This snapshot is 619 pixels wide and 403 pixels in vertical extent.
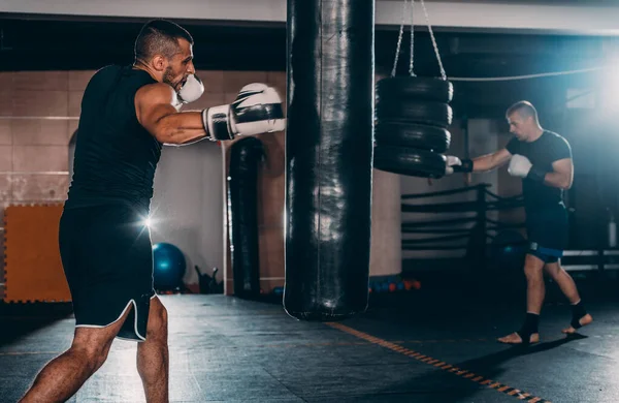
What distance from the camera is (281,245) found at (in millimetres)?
9445

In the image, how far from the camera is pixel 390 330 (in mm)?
5844

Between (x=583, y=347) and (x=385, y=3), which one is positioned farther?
(x=385, y=3)

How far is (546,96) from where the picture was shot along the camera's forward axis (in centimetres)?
1225

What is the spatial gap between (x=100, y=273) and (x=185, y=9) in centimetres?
471

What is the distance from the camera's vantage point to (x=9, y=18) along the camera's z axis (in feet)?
22.0

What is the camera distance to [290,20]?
11.1 feet

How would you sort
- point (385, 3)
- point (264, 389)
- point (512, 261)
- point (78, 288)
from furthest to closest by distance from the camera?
point (512, 261) → point (385, 3) → point (264, 389) → point (78, 288)

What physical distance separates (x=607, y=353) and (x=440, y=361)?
1.11m

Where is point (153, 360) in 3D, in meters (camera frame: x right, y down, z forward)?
(-0.56, 0.57, 2.69)

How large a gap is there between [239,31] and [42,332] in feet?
13.2

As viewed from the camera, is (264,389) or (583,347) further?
(583,347)

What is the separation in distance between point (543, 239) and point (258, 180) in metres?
4.78

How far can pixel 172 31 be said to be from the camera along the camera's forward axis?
105 inches

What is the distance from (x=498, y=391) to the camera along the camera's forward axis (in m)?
3.58

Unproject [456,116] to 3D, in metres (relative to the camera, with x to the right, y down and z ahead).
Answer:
(2.51, -1.45, 12.82)

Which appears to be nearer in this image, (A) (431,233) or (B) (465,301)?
(B) (465,301)

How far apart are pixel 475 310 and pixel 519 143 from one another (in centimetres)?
226

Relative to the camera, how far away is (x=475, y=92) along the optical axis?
12.2 metres

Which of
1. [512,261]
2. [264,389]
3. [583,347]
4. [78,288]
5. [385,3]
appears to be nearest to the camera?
[78,288]

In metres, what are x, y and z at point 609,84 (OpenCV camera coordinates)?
(4.68, -1.83, 11.75)

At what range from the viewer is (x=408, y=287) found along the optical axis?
31.4 feet

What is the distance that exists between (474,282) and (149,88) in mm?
8237
